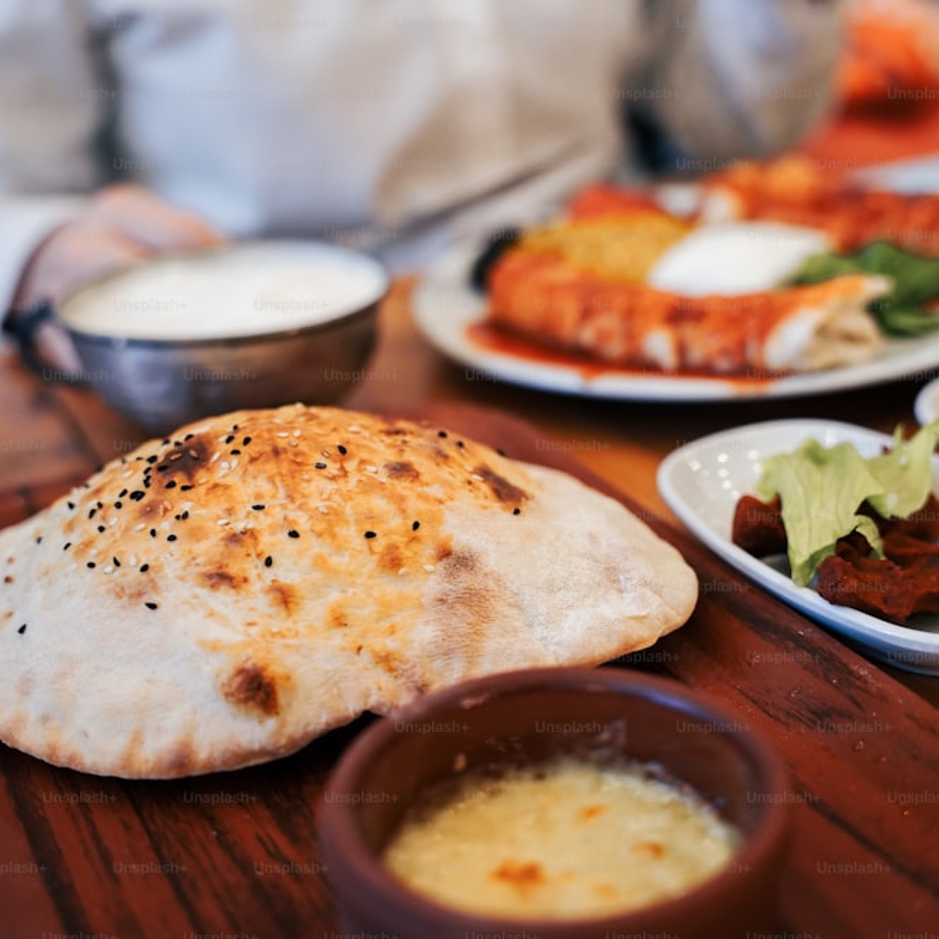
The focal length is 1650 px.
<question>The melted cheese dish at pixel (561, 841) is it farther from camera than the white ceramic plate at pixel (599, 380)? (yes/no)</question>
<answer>No.</answer>
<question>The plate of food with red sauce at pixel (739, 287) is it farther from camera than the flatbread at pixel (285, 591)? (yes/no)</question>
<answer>Yes.</answer>
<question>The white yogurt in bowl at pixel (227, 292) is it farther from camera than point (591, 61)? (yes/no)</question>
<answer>No.</answer>
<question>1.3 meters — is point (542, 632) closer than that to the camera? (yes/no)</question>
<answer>Yes.</answer>
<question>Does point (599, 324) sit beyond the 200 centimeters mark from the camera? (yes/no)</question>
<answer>No.</answer>
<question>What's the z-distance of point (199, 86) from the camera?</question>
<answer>90.2 centimeters from the camera.</answer>
